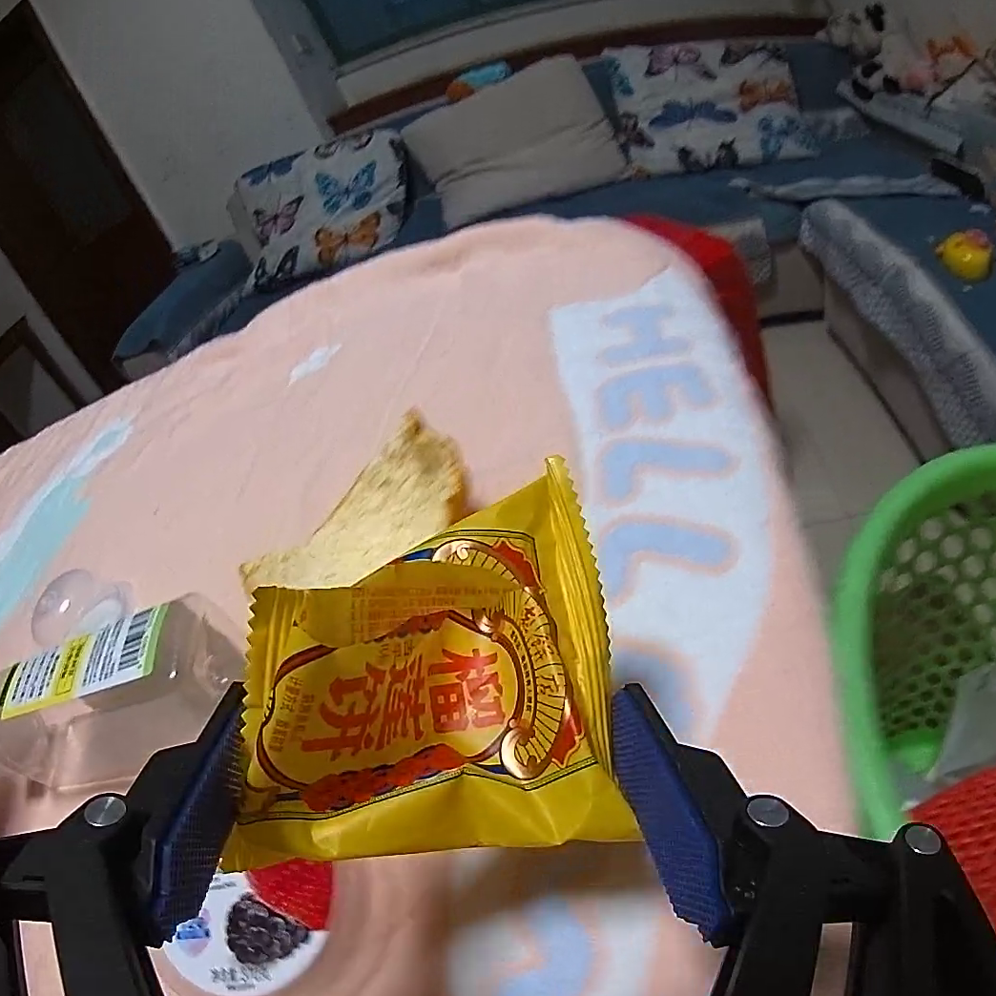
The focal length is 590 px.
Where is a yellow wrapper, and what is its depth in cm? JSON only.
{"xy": [427, 705], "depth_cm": 11.3}
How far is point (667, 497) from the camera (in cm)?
21.4
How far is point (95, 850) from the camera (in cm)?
6.1
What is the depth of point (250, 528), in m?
0.301
